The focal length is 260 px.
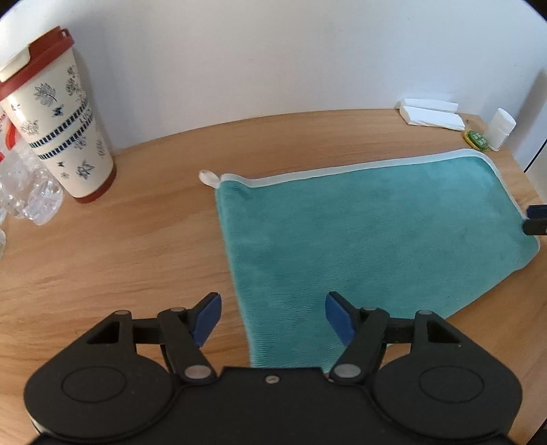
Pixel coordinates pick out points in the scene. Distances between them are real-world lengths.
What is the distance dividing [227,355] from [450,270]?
0.202 metres

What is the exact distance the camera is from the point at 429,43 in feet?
0.730

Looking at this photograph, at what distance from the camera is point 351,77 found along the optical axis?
0.267m

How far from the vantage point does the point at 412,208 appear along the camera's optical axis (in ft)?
0.727

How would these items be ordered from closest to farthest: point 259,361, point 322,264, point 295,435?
1. point 295,435
2. point 259,361
3. point 322,264

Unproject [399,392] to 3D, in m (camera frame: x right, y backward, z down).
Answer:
(0.030, -0.046, 0.038)

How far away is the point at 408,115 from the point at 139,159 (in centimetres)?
35.4

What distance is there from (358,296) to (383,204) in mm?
94

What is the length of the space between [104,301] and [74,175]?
13.1 centimetres

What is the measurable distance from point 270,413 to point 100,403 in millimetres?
39

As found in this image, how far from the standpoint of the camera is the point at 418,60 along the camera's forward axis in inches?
9.73

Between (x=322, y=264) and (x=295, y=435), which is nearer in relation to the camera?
(x=295, y=435)

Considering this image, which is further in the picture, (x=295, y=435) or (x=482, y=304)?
(x=482, y=304)

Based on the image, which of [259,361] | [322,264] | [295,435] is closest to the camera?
[295,435]

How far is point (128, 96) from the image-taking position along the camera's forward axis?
0.223 m

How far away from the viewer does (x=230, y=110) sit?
10.95 inches

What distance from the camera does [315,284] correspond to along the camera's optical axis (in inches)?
7.39

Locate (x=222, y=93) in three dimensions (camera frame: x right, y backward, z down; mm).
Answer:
(-57, -257, -159)

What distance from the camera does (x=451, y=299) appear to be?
17.5cm

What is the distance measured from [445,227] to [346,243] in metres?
0.112

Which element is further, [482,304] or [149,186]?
[149,186]

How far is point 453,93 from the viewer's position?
294mm

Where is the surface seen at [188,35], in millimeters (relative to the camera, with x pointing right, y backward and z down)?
(-83, -189, -196)
